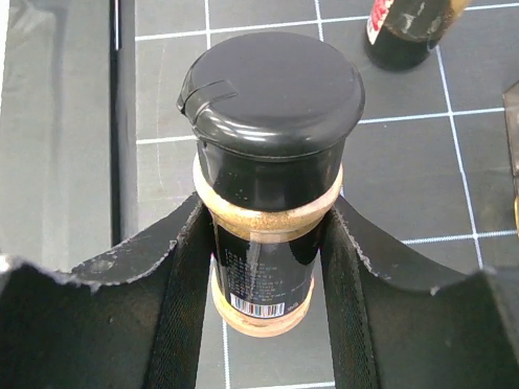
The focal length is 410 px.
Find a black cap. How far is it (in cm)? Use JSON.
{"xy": [271, 101], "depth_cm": 8.3}
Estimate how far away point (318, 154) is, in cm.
8.4
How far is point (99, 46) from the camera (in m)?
0.394
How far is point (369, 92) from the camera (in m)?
0.378
